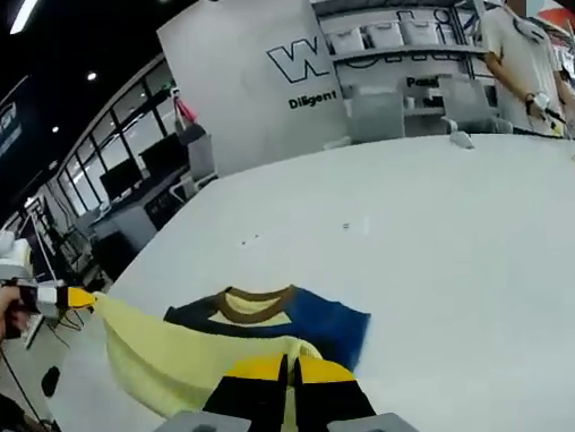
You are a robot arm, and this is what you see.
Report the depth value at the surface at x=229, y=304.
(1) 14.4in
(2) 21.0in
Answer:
1
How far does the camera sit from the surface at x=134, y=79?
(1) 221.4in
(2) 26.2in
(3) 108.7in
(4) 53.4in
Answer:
3
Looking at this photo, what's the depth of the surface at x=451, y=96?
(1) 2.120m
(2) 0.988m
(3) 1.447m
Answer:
3
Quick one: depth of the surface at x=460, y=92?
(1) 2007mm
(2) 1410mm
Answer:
2
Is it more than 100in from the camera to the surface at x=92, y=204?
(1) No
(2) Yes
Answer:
2
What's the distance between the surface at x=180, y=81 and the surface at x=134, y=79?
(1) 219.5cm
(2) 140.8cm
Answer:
2
